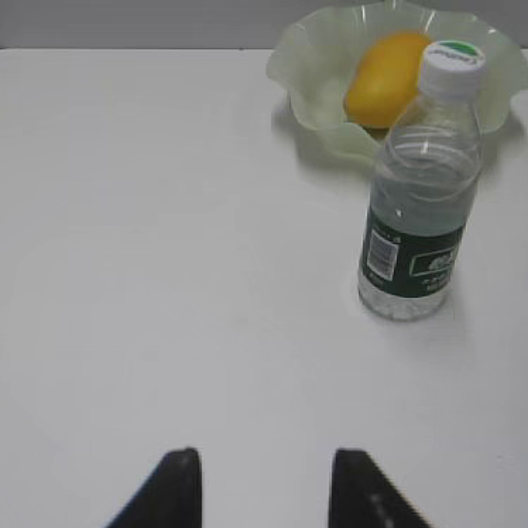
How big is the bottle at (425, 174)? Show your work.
Actual size ≈ 17.1 cm
Opposite edges: (392, 318), (457, 41)
Apparent size = √((457 − 392)² + (318 − 41)²) = 285 px
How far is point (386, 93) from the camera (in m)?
0.56
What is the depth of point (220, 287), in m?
0.48
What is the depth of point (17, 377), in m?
0.43
